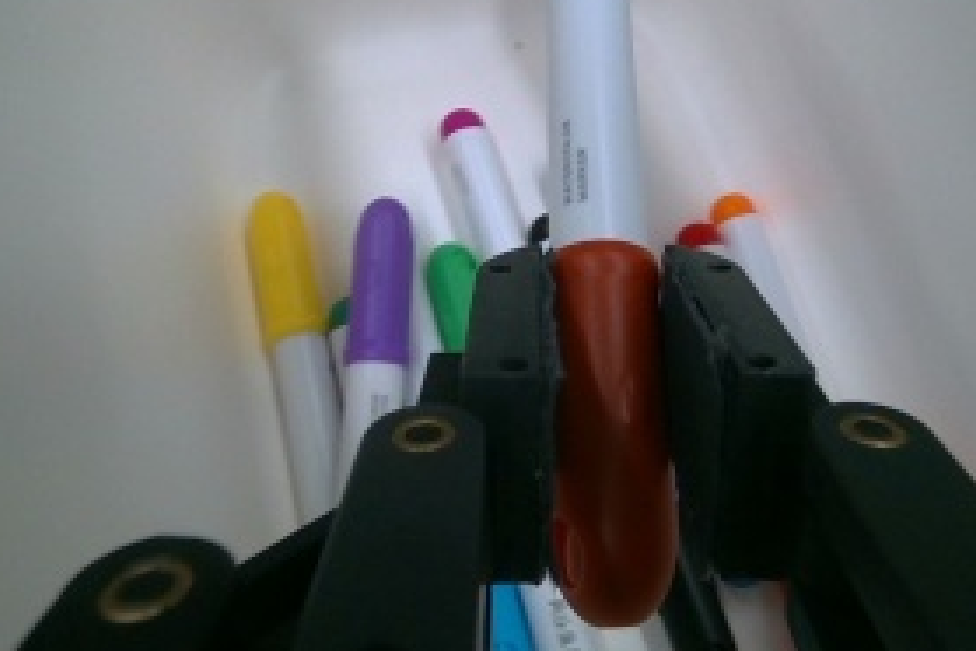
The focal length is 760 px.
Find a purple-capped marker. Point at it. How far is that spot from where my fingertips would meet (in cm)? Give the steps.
Where the fingertips would meet: at (601, 299), depth: about 11.2 cm
Purple-capped marker: at (376, 358), depth: about 19.6 cm
Forward = object depth - fingertip depth = 19.6 - 11.2 = 8.4 cm
Right of the fingertips: about -5.1 cm
Down from the fingertips: about 2.0 cm
Straight-line distance = sqrt(forward^2 + right^2 + down^2) = sqrt(8.4^2 + (-5.1)^2 + 2.0^2) = 10.0 cm
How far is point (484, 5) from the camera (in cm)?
26.2
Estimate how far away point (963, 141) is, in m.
0.172
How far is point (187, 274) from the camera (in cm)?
17.7
